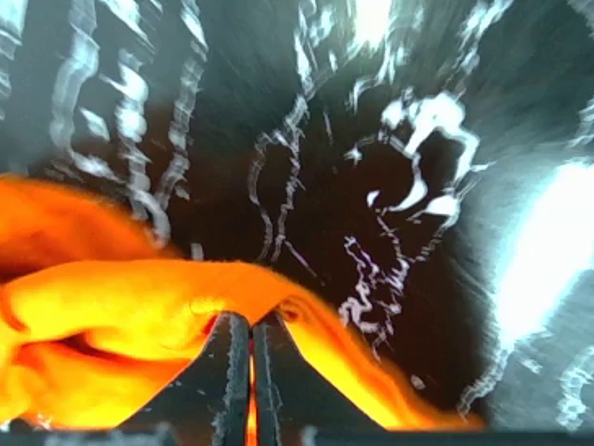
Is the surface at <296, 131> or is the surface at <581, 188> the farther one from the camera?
The surface at <296, 131>
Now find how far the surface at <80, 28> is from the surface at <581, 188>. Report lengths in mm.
185 mm
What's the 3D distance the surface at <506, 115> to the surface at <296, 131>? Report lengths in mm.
68 mm
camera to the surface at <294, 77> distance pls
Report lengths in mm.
211 mm
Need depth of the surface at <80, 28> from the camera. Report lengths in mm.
242 mm
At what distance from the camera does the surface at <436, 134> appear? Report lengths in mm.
198 mm
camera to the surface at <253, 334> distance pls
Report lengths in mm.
122 mm
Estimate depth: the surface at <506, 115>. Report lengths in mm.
186 mm
